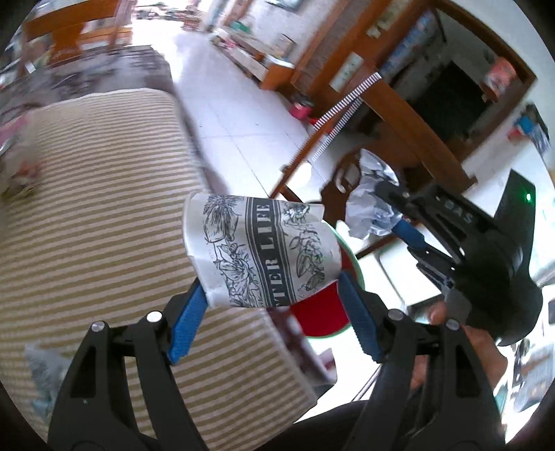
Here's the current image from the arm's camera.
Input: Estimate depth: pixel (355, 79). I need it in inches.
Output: Around 67.1 inches.
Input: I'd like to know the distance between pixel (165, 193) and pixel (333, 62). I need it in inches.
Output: Around 93.0 inches.
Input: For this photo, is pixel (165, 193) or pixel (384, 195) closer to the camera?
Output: Pixel (384, 195).
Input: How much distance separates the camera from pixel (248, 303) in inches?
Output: Around 4.4 inches.
